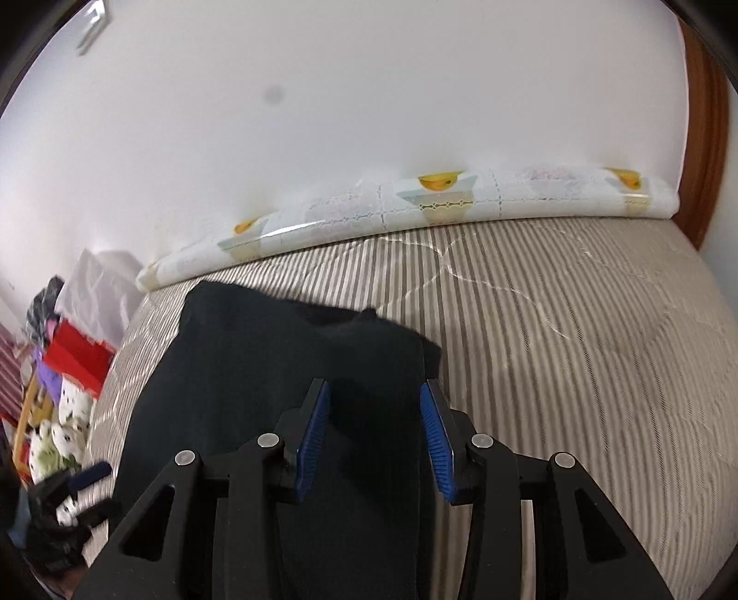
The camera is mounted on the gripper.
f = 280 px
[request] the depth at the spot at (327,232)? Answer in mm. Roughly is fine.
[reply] 329 millimeters.
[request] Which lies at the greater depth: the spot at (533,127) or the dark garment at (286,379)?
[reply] I'd go with the spot at (533,127).
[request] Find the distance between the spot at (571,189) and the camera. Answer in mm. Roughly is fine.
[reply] That's 256 millimeters.
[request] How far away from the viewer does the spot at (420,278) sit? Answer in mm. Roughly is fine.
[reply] 273 millimeters from the camera.
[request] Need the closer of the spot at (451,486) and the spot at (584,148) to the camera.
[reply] It's the spot at (451,486).
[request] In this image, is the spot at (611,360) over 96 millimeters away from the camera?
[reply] yes
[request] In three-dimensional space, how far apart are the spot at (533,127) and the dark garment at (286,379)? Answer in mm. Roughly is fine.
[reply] Close to 354 millimeters.
